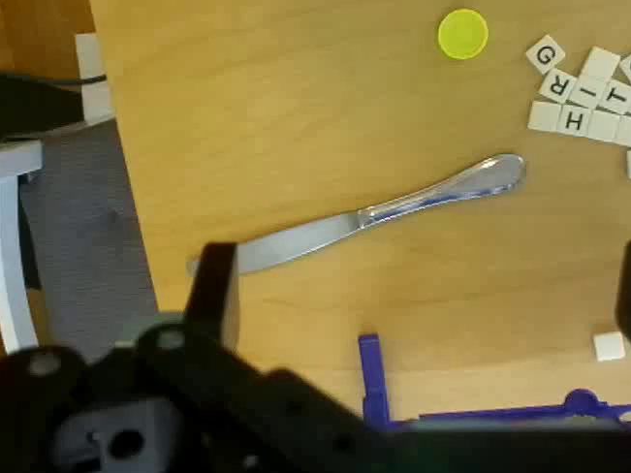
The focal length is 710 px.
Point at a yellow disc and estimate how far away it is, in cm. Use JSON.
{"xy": [463, 27], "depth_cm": 46.2}
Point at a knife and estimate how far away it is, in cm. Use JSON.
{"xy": [493, 177], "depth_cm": 48.0}
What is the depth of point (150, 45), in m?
0.495
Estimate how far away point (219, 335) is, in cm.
12.6
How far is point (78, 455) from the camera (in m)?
0.109
